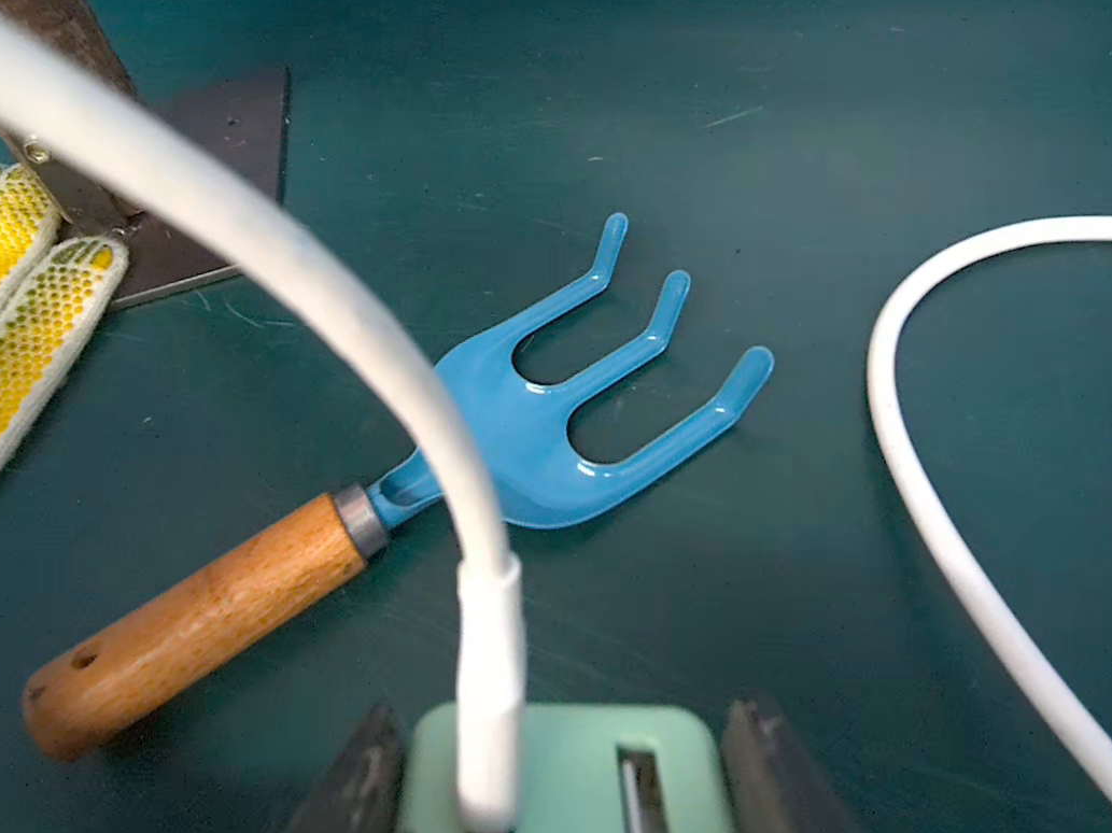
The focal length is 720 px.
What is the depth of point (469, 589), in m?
0.07
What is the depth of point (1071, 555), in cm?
17.5
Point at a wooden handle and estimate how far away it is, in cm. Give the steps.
Position in the image: (174, 639)
Endpoints: (165, 592), (213, 669)
Size in the image = sqrt((213 - 165)^2 + (669 - 592)^2) = 91 px
Real size: about 2.2 cm
Depth = focal length * real size / size in the image = 720 * 2.2 / 91 = 17.4 cm
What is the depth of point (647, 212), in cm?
27.6
